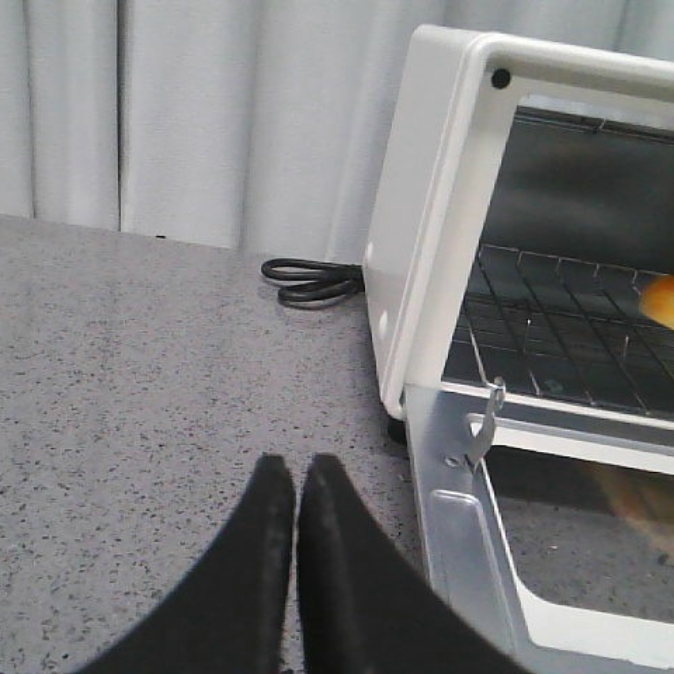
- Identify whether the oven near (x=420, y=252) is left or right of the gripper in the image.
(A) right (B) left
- (A) right
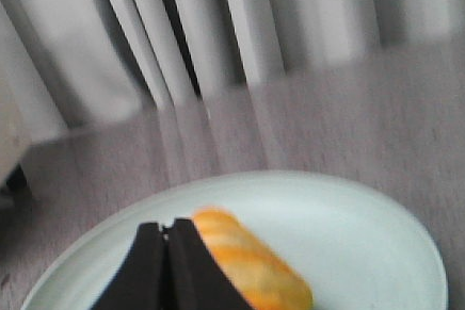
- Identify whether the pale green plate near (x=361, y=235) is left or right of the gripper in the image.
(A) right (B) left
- (A) right
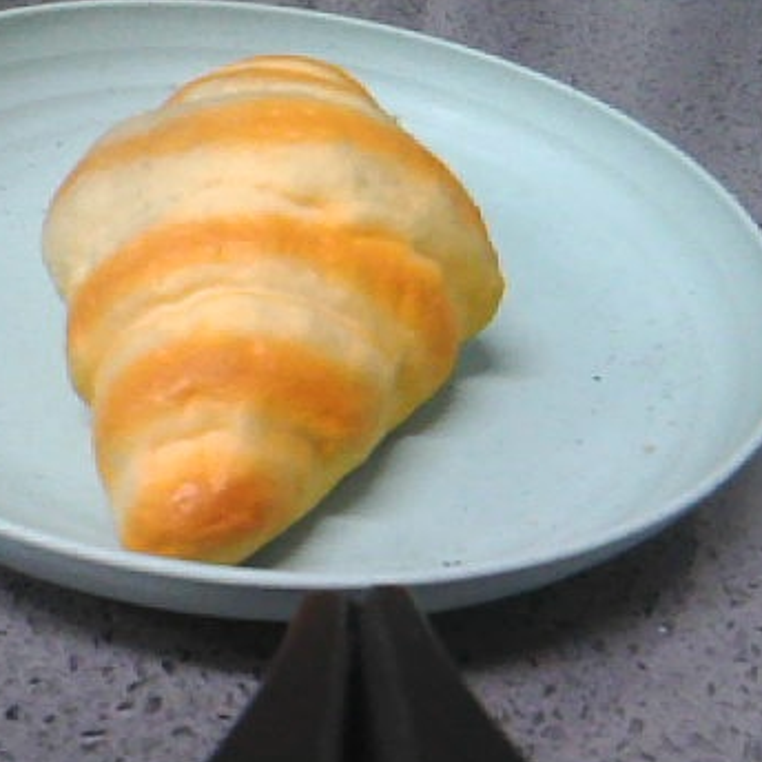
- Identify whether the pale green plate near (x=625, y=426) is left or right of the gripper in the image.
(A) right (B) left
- (A) right
